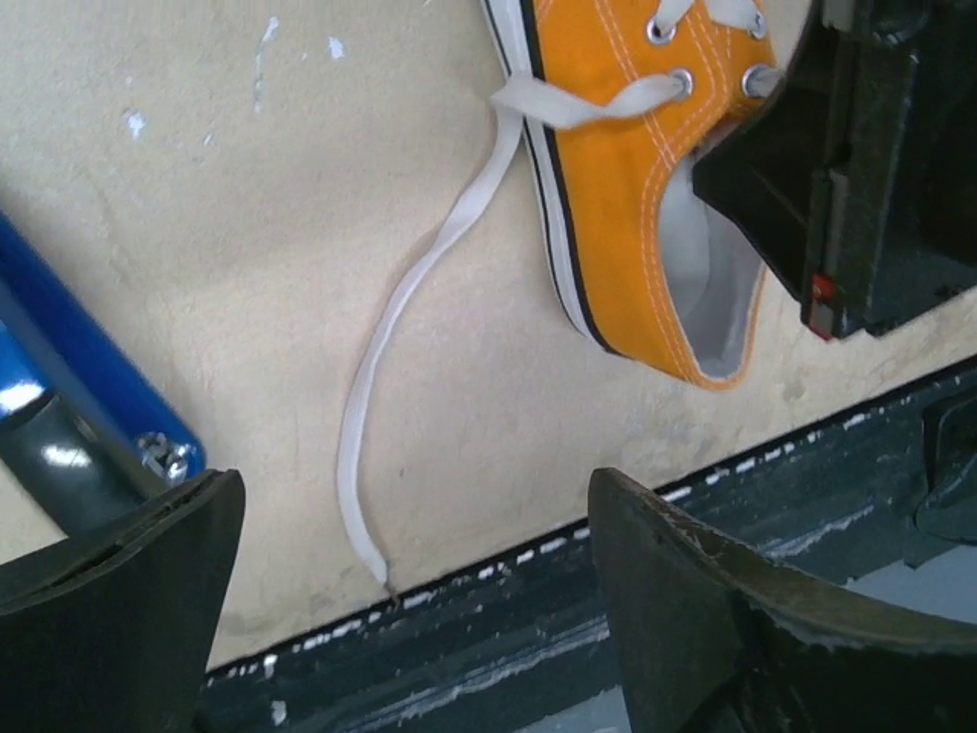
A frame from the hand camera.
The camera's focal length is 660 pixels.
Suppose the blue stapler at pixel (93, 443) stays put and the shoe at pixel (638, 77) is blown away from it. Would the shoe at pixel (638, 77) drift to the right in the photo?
yes
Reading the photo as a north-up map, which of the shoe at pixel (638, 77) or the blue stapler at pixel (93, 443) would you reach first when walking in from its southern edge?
the blue stapler
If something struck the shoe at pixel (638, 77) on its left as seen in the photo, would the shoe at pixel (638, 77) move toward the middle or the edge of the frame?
the edge
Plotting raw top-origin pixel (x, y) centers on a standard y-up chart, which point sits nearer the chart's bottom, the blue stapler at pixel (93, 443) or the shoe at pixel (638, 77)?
the shoe
